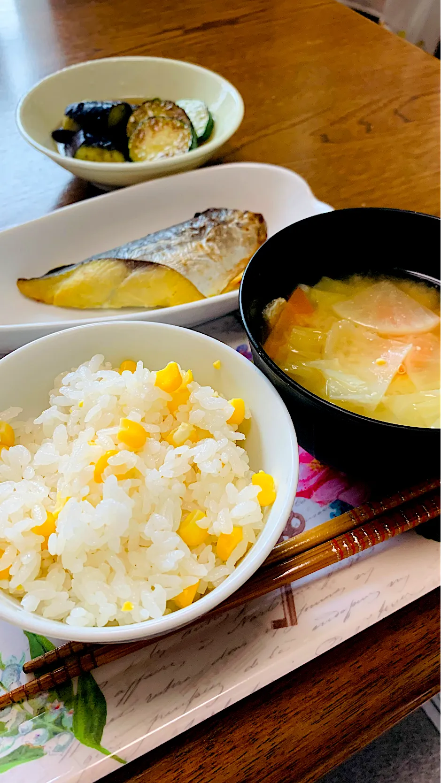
Compute the norm of the vector from the bowl rim at pixel x=134, y=165 to the small ceramic bowl at pixel x=126, y=87. Give it in millimeters.
~120 millimeters

What length does the small ceramic bowl at pixel x=126, y=87 have? Give it in millimeters.
~150 millimeters

distance camera the bowl rim at pixel x=134, y=165
Give it in millimeters.
~393 millimeters

What distance is there between the grilled zucchini slice at pixel x=160, y=139 and the grilled fish fillet at pixel x=158, y=265? Give it in millimeters.
~111 millimeters

the bowl rim at pixel x=134, y=165 vs the grilled zucchini slice at pixel x=160, y=139, which is bigger irl
The bowl rim

The grilled fish fillet at pixel x=158, y=265, length end to end? Give it in millimeters.
~132 millimeters

Tell me the distance from the viewpoint to the grilled zucchini slice at pixel x=160, y=139. Give it in millimeters.
~426 millimeters

